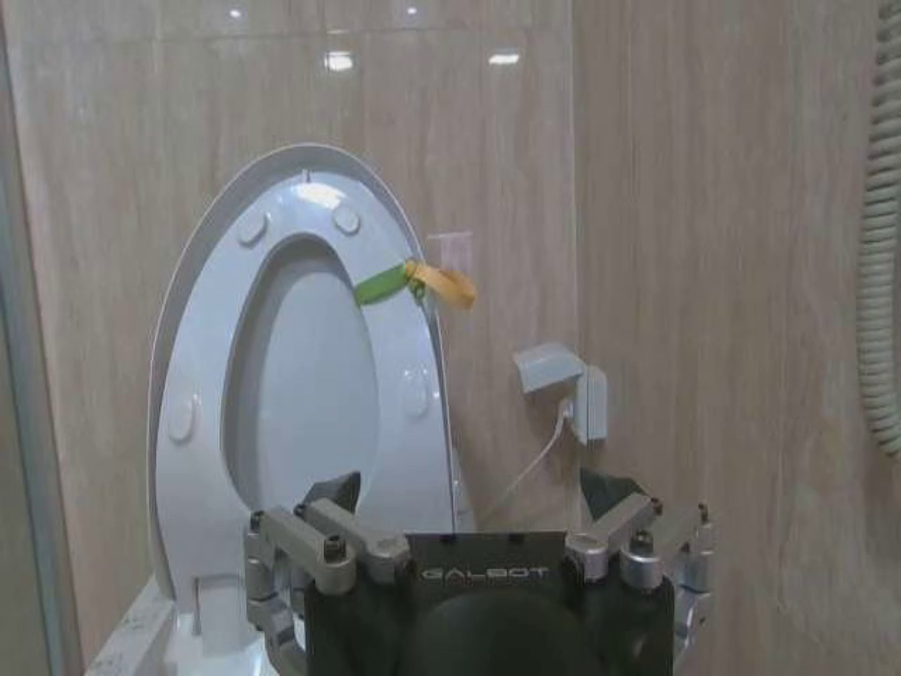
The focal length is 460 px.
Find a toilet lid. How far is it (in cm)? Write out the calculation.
Position in the image: (286, 387)
Endpoints: (151, 384), (440, 362)
Span in pixels = sqrt((440 - 151)^2 + (384 - 362)^2) = 290 px
Physical span ≈ 36.4 cm
Depth = focal length * physical span / span in pixels = 460 * 36.4 / 290 = 57.7 cm
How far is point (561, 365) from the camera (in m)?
0.826
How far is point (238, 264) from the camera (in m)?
0.606
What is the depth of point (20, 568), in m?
0.852
